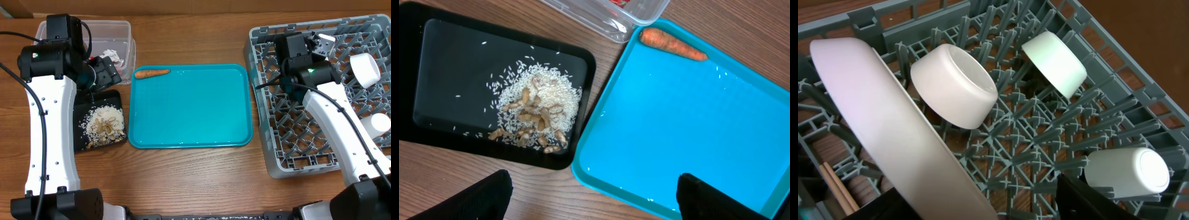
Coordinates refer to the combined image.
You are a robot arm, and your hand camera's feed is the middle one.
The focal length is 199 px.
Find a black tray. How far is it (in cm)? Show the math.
Position in the image: (436, 91)
Edge pixels: (475, 153), (499, 26)
Size in pixels = √((499 - 475)² + (153 - 26)²) = 129 px
Physical size ≈ 19.7 cm
Distance = focal length × physical size / size in pixels = 199 × 19.7 / 129 = 30.4 cm
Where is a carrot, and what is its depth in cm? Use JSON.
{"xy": [672, 45], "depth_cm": 30.5}
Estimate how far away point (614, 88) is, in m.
0.330
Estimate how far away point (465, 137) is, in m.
0.318
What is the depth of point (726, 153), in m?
0.370
